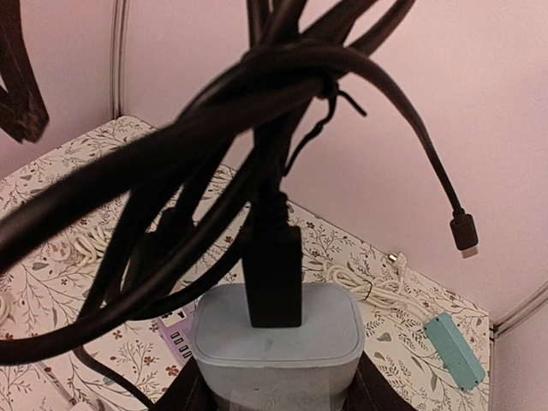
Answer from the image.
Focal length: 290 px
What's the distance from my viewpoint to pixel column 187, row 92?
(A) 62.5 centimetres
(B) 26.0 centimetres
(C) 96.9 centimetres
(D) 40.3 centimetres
A
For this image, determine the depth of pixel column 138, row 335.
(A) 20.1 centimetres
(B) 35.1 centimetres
B
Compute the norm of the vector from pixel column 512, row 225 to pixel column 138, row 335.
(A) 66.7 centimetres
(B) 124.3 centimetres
A
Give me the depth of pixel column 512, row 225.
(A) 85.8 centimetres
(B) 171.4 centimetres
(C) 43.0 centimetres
C
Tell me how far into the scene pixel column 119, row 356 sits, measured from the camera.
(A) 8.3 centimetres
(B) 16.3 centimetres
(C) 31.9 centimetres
C
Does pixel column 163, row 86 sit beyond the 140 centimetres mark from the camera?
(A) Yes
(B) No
B
